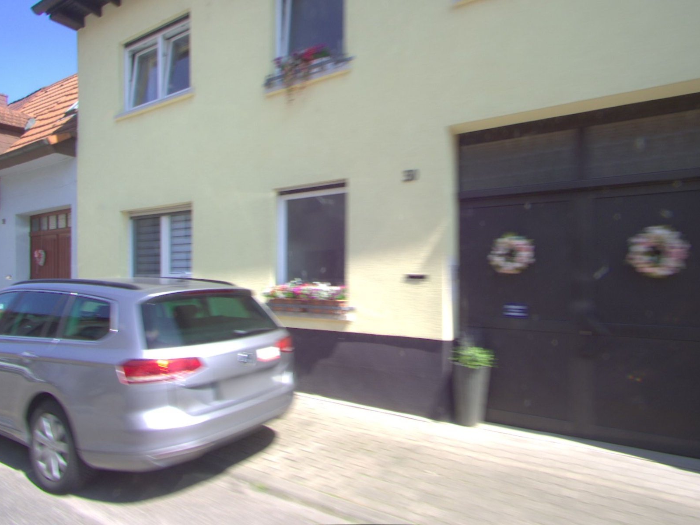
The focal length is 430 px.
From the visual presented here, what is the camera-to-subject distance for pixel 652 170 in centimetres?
369

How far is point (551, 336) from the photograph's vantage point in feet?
13.4

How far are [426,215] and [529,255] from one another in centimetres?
111

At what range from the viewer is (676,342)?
3.53 meters

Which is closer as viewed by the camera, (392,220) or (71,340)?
(71,340)

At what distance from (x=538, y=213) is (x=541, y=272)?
1.84ft

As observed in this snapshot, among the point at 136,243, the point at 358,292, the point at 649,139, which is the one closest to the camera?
the point at 649,139

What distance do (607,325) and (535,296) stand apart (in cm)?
67

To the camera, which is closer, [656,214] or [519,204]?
[656,214]

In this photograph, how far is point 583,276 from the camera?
394 cm

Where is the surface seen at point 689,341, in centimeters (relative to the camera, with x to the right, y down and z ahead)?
(287, 64, 350)

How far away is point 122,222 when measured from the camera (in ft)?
25.8

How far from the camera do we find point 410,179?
4.68 meters

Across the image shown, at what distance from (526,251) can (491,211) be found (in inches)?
21.2

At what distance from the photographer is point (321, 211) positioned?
23.4ft

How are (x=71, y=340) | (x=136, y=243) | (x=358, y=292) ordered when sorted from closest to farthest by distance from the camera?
(x=71, y=340) → (x=358, y=292) → (x=136, y=243)

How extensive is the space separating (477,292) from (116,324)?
3.32 m

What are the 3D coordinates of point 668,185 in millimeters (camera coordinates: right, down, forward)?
(2735, -634, 3593)

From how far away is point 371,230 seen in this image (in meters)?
4.98

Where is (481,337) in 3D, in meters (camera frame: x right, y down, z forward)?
(1.36, 0.74, 4.36)

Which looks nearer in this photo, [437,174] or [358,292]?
[437,174]

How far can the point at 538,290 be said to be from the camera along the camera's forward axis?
4156 millimetres

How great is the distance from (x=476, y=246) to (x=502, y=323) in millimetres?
812
